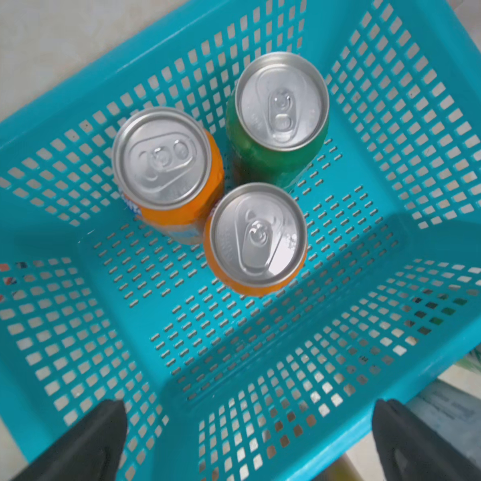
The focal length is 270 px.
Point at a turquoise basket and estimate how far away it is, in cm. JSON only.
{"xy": [86, 311], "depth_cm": 22.5}
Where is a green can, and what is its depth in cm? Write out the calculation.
Location: (278, 102)
Edges: (226, 114), (327, 125)
Apparent span = sqrt((327 - 226)^2 + (125 - 114)^2) = 102 px
Physical span: about 5.9 cm
Distance = focal length * physical span / apparent span = 270 * 5.9 / 102 = 15.6 cm
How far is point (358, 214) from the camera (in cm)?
26.9
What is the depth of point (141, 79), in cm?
17.6
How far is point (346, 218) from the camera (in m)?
0.266
